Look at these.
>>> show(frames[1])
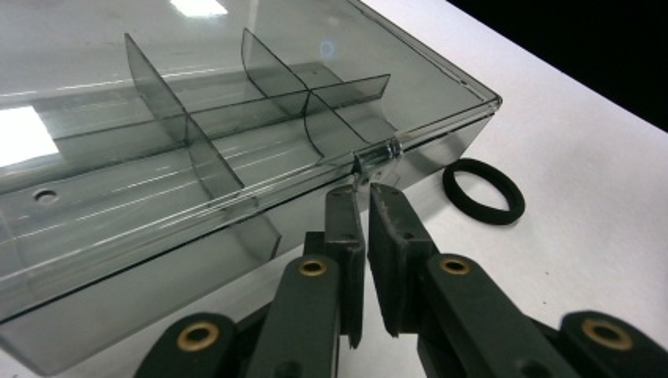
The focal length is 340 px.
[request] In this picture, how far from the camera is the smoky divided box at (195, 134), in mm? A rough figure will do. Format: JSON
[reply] {"estimate_mm": 114}
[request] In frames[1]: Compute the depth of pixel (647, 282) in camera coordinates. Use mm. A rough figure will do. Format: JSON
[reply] {"estimate_mm": 182}
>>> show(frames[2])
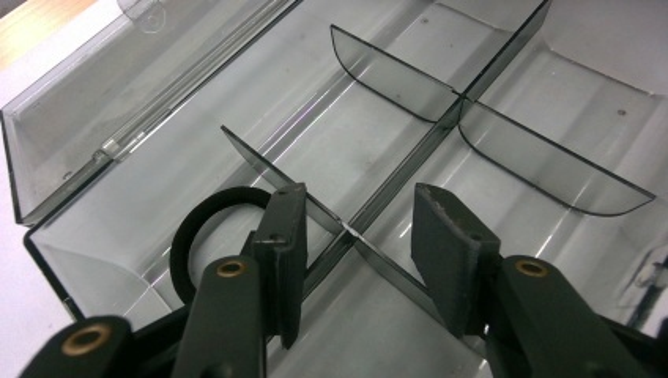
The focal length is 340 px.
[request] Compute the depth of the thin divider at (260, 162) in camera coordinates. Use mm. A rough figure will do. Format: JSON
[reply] {"estimate_mm": 119}
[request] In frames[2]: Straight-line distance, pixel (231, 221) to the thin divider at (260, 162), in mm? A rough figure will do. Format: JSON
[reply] {"estimate_mm": 28}
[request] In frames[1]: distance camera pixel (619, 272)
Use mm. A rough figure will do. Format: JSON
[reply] {"estimate_mm": 182}
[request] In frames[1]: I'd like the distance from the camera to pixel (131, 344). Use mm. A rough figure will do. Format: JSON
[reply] {"estimate_mm": 83}
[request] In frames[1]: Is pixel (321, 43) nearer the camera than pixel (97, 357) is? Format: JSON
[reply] {"estimate": false}
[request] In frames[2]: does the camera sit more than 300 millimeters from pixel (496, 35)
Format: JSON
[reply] {"estimate": false}
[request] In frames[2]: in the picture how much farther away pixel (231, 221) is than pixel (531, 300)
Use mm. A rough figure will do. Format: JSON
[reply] {"estimate_mm": 80}
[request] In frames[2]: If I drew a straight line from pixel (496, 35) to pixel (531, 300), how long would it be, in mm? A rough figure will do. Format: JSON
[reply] {"estimate_mm": 141}
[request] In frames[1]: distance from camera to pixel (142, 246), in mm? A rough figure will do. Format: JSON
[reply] {"estimate_mm": 62}
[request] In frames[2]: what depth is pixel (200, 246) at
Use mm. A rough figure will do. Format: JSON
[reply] {"estimate_mm": 129}
